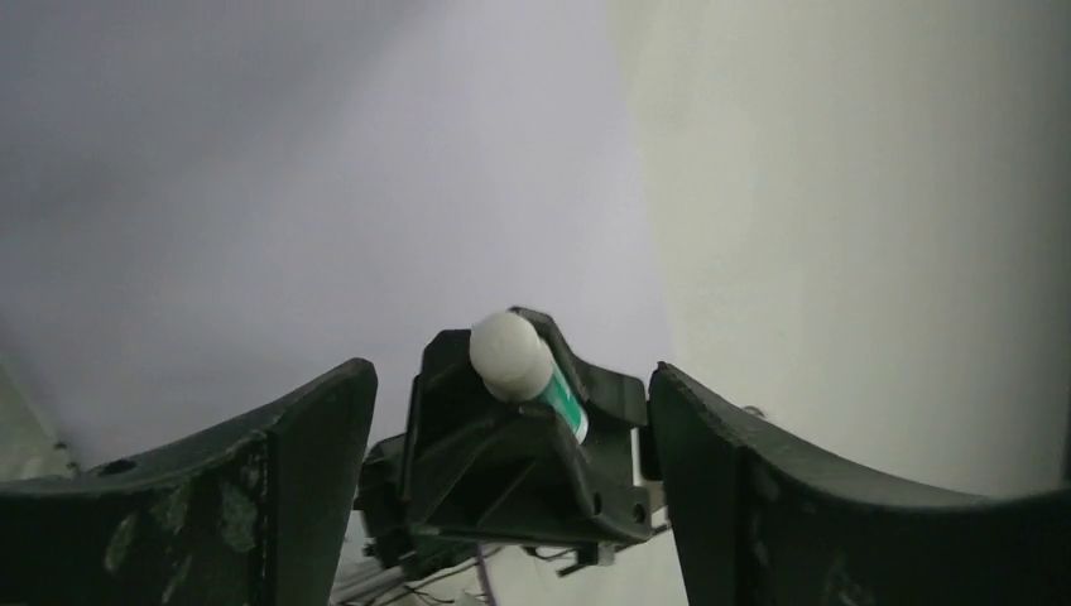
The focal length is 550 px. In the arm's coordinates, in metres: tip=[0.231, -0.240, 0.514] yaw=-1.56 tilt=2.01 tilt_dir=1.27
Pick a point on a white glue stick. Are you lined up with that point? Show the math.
White glue stick: at (510, 356)
Where the gripper would land if lowered straight down: (511, 370)
Gap right in the picture ≈ 0.002 m
Gap up in the picture ≈ -0.016 m (measured in the arm's xy plane; from this camera angle, the point appears above the landing spot)
Picture right, in the arm's axes = (cos(yaw), sin(yaw)) = (cos(-1.56), sin(-1.56)) = (0.011, -1.000)
Picture up, in the arm's axes = (-sin(yaw), cos(yaw)) = (1.000, 0.011)
Move = gap right × picture right + gap up × picture up = 0.002 × (0.011, -1.000) + (-0.016) × (1.000, 0.011) = (-0.016, -0.002) m
Target = tip + move = (0.231, -0.240) + (-0.016, -0.002) = (0.215, -0.242) m
Distance to move = √((-0.016)² + (-0.002)²) = 0.016 m
Lined up (within 0.02 m)? 0.016 < 0.02, so yes
